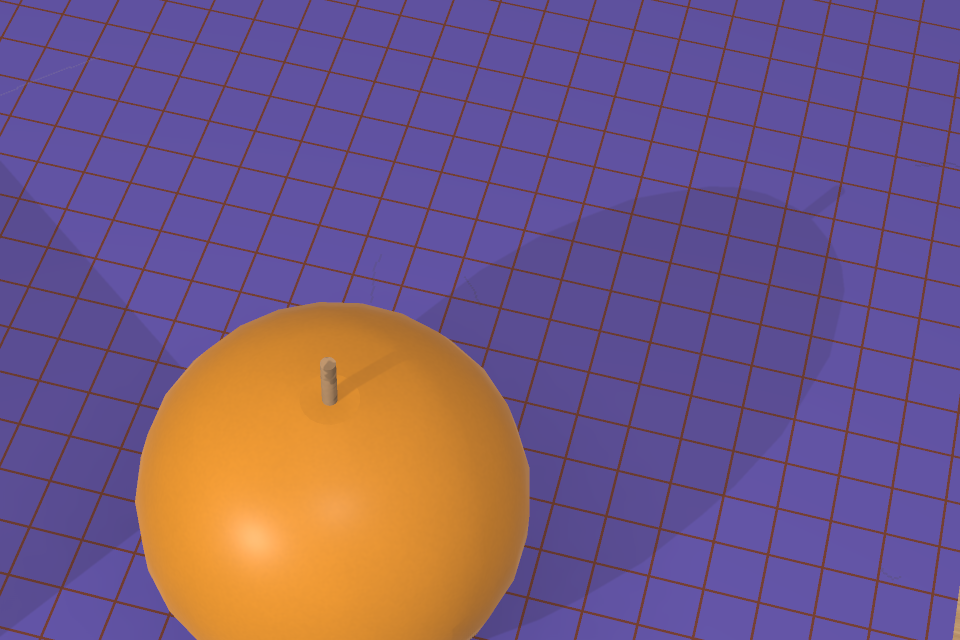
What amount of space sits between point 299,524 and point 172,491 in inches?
0.94

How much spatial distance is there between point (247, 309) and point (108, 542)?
0.190 feet

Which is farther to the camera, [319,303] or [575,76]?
[575,76]

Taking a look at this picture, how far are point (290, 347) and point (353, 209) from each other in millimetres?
97

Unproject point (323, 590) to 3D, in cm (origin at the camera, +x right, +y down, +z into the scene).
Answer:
(-2.4, 4.2, 31.7)

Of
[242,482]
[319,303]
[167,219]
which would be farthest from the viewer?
[167,219]

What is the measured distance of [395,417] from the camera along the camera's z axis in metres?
0.322

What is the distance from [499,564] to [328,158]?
128 millimetres

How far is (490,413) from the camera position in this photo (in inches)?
13.18

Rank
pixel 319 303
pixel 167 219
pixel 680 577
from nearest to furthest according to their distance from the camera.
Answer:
pixel 319 303 → pixel 680 577 → pixel 167 219

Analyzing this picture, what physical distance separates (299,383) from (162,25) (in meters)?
0.154

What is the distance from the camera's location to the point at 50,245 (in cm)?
41.5

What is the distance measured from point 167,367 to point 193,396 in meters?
0.070

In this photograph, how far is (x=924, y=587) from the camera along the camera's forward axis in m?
0.376

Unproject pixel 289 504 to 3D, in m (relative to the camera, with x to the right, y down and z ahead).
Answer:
(-0.030, 0.029, 0.316)

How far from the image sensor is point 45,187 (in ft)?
1.391

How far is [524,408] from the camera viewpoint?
1.300ft

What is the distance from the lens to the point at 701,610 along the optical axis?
37.2 centimetres

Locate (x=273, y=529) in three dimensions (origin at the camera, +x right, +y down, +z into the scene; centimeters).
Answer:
(-3.2, 3.3, 31.6)

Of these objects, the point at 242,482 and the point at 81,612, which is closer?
the point at 242,482

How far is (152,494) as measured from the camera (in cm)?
33.1

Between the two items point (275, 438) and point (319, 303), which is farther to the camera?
point (319, 303)

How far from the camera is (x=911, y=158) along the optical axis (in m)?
0.436
